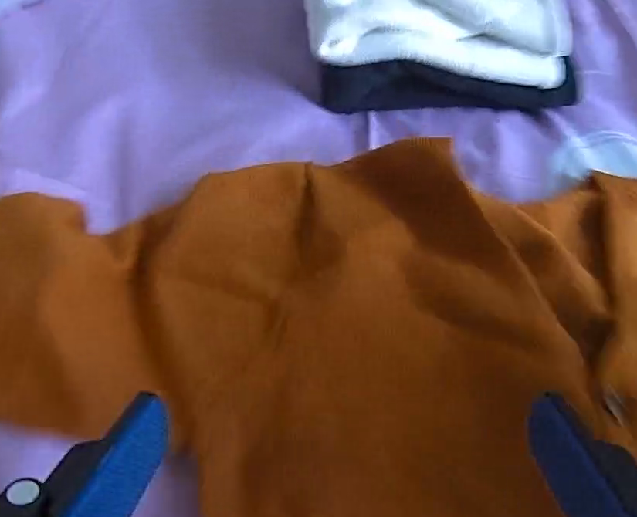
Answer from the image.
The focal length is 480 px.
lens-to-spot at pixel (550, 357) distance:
16.5 cm
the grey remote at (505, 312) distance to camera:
Not in view
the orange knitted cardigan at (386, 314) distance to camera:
17.7 cm
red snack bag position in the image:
No red snack bag in this image
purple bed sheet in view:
True
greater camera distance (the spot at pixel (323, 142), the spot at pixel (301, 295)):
The spot at pixel (323, 142)
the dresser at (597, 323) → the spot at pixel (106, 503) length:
Not in this picture
